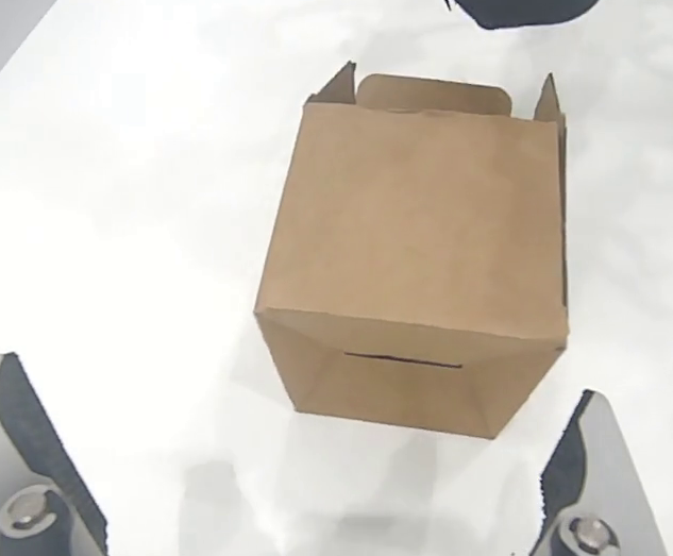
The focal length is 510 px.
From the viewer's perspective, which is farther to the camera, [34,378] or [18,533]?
[34,378]

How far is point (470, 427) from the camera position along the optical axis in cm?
18.6

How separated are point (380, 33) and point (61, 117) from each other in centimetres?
19.7

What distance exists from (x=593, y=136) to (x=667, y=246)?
0.235 ft

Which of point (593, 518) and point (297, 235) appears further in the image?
point (297, 235)

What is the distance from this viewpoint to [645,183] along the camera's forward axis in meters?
0.259

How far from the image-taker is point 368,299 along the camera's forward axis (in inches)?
5.43

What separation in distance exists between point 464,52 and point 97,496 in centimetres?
30.2

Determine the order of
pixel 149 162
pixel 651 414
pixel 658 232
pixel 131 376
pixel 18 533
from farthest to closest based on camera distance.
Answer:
pixel 149 162
pixel 658 232
pixel 131 376
pixel 651 414
pixel 18 533

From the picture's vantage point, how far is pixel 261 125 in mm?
296

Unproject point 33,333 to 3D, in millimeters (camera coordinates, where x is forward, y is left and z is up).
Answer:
(230, 141, -25)

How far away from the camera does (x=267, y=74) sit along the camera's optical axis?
12.57 inches

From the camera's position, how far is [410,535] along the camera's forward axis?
0.568ft

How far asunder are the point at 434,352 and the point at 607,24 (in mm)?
281

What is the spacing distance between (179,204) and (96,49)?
152 millimetres

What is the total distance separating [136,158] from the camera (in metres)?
0.289

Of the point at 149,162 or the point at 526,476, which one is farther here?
the point at 149,162

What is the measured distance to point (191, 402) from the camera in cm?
20.7

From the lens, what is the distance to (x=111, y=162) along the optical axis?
0.947 ft

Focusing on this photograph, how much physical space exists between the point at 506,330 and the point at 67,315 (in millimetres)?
199

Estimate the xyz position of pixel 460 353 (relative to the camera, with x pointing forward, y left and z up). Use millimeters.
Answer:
(141, -35, -21)

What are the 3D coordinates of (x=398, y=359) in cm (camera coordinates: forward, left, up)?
(15.1, -1.8, -2.4)

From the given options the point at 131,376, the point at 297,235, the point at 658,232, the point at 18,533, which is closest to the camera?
the point at 18,533
